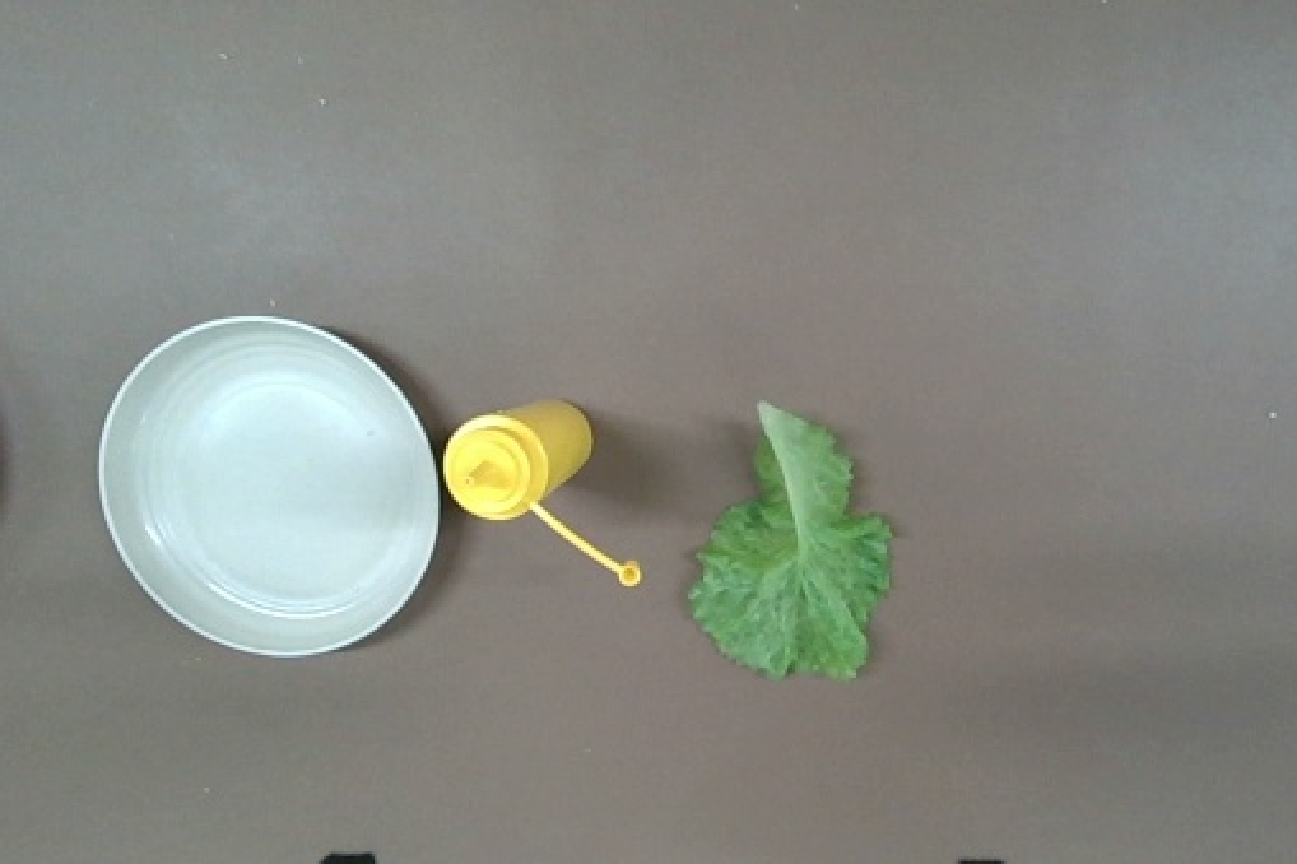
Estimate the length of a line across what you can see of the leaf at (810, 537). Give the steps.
Actual span ≈ 13.8 cm
Edge pixels: (756, 668), (845, 454)
Span in the image = √((845 - 756)² + (668 - 454)²) = 232 px
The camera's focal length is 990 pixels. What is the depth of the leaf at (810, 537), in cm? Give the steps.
Distance from the camera = focal length × actual span / span in the image = 990 × 13.8 / 232 = 58.9 cm
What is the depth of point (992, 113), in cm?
53.7
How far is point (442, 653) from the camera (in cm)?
60.7
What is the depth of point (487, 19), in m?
0.53
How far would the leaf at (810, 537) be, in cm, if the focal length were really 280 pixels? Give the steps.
Distance from the camera = focal length × actual span / span in the image = 280 × 13.8 / 232 = 16.7 cm
